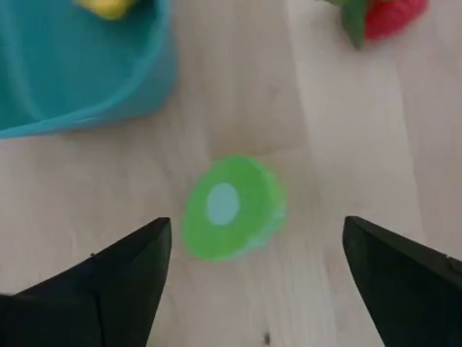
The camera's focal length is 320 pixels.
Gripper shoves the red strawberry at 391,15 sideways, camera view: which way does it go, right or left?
right
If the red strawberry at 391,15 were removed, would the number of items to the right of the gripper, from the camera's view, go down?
yes
